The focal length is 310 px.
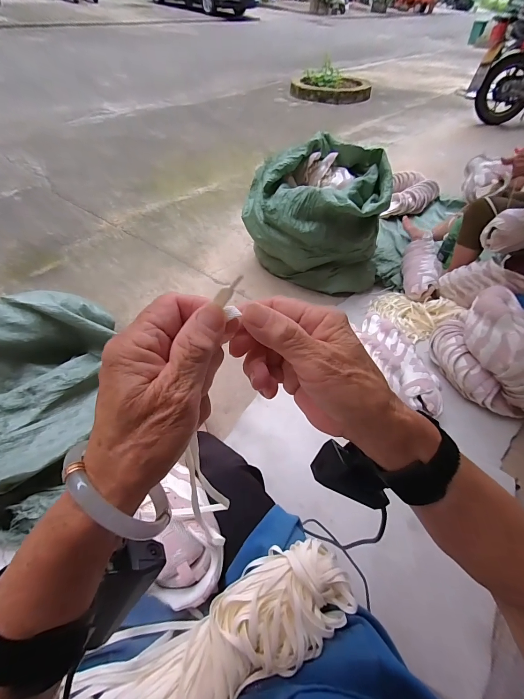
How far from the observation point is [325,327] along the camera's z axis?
0.202 metres

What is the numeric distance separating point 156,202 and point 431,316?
1.904 metres

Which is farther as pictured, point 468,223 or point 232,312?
point 468,223

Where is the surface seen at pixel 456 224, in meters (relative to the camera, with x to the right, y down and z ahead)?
(0.927, -0.596, 1.486)

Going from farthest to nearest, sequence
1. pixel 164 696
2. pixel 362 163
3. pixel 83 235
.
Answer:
pixel 83 235 → pixel 362 163 → pixel 164 696

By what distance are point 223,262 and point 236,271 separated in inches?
4.02

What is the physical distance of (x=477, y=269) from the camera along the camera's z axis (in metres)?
1.235

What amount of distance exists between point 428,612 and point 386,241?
1.695 metres

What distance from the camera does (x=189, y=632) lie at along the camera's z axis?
0.410 metres

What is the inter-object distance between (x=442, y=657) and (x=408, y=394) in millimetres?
598

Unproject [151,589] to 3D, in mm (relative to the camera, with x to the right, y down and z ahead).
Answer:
(-150, 326, 423)

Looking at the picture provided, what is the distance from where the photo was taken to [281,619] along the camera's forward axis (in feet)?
1.241

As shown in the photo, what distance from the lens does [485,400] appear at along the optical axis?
105.2 cm

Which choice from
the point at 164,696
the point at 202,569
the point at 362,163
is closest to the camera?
the point at 164,696

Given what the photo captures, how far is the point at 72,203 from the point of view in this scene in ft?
6.991

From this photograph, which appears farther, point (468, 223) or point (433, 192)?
point (433, 192)

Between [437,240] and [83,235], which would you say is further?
[83,235]

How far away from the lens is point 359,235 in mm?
1326

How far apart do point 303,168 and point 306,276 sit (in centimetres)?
47.5

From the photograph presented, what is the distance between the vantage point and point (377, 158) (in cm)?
134.1

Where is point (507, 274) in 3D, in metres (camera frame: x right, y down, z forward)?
(0.911, -0.277, 1.154)

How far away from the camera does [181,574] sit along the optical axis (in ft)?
1.434

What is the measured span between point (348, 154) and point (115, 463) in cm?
161.5
